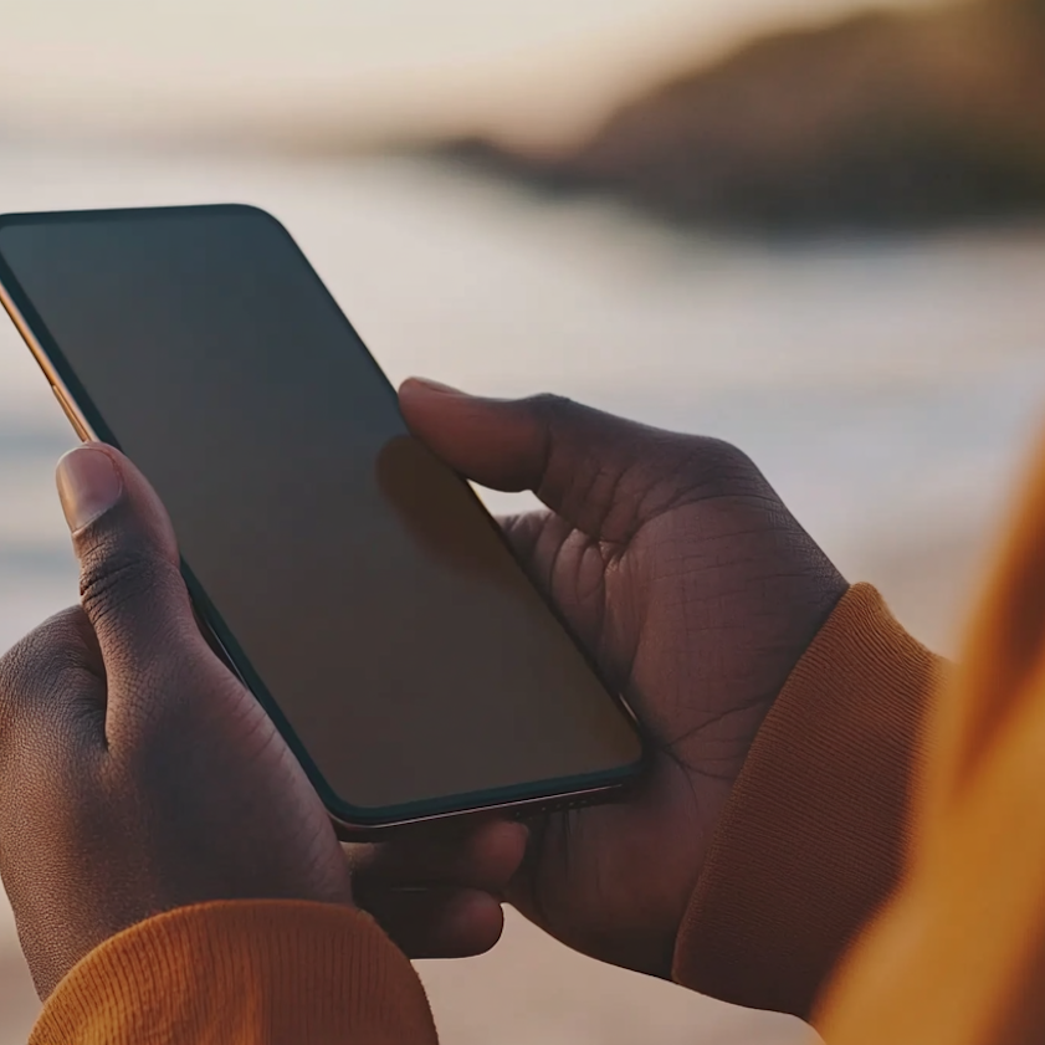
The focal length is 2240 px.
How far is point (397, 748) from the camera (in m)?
0.398
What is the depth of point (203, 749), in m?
0.365
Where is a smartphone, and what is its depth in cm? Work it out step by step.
Position in the image: (312, 518)
Edges: (66, 211), (547, 809)
Apparent size = √((547 − 66)² + (809 − 211)²) = 767 px
Physical size ≈ 14.5 cm
Depth = focal length × physical size ÷ apparent size = 2240 × 14.5 ÷ 767 = 42.3 cm
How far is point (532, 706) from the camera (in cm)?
41.4
